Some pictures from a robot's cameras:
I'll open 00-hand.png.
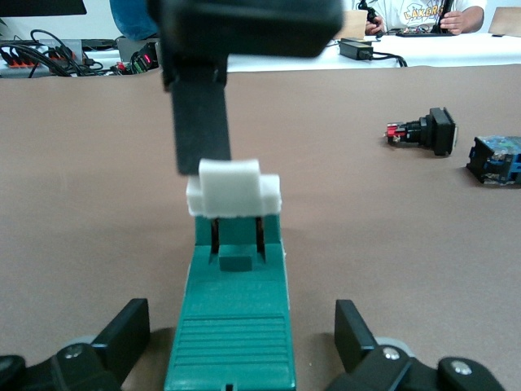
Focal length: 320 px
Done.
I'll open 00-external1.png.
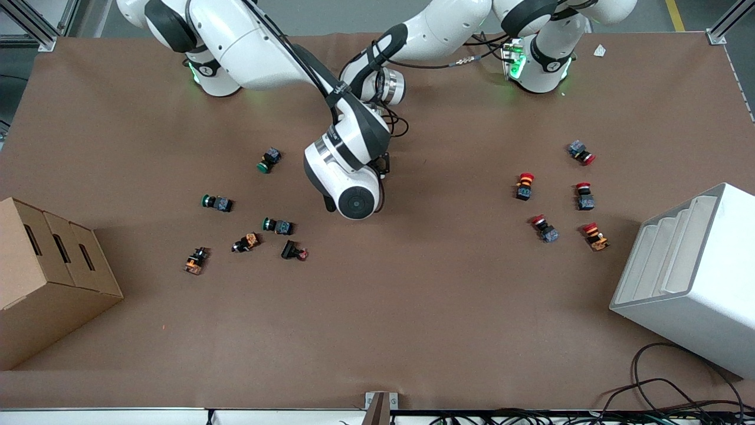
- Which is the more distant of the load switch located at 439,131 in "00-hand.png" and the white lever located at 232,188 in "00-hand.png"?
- Probably the load switch.
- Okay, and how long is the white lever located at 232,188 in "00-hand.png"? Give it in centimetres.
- Looks like 4.2 cm.
